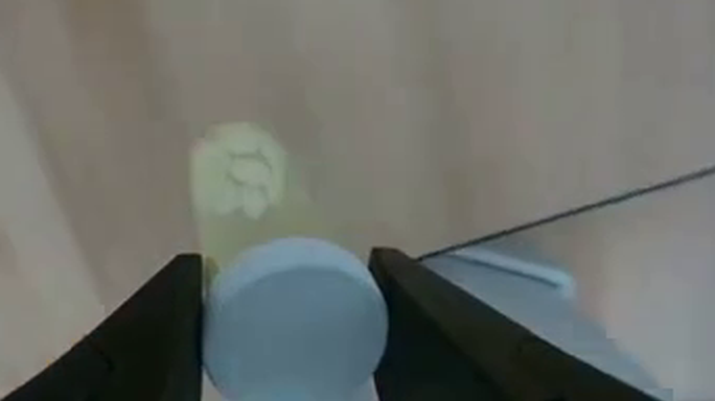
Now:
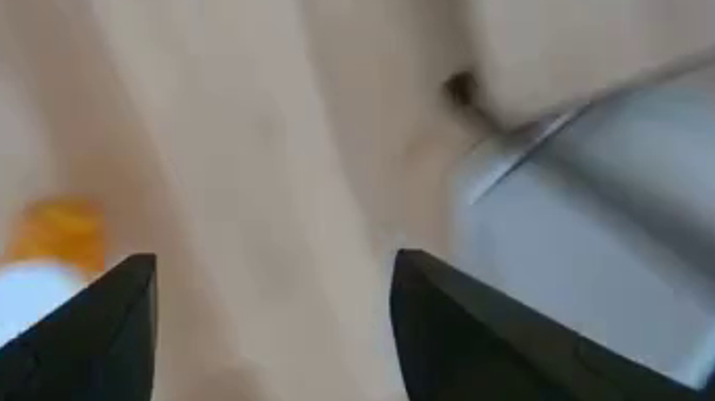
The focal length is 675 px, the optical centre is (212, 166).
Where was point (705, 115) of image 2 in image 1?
hidden
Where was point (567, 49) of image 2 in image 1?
[326, 225]
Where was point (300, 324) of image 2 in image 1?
out of view
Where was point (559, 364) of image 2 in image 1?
on the gripper
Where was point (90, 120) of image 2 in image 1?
out of view
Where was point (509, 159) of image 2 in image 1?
hidden
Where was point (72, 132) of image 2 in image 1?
out of view
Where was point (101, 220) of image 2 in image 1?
out of view
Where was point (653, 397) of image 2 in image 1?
on the gripper
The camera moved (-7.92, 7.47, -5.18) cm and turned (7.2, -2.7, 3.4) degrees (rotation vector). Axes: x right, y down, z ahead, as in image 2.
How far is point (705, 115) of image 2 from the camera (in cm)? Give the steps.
Match in image 1: hidden, so can't triangulate
Estimated depth ~ 21.8 cm
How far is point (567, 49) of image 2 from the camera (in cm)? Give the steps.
Match in image 1: (326, 225)
Lens distortion: small
Corrected for the turn = (326, 225) rotated by (-7.2, 2.7, -3.4) degrees = (367, 305)
Shift in y = 305 - 49 = 256 px
Pixels from centre = 305 - 166 = 139 px
Depth = (focal length * move down - pixels from centre * move ahead) / shift = (675 * 7.47 - 139 * (-5.18)) / 256 = (5042.25 - (-720.02)) / 256 = 5762.27 / 256 = 22.5 cm
